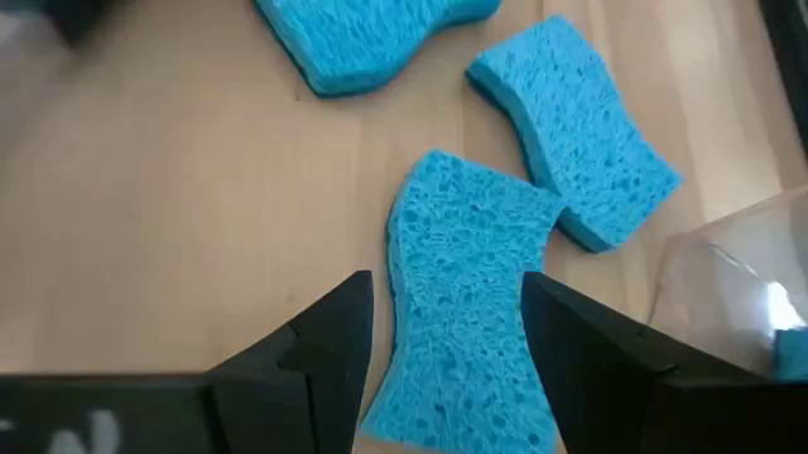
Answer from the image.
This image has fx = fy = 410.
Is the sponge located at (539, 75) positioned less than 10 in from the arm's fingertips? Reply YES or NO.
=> YES.
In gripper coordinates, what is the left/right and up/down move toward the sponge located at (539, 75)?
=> Right by 2.1 in, up by 2.2 in.
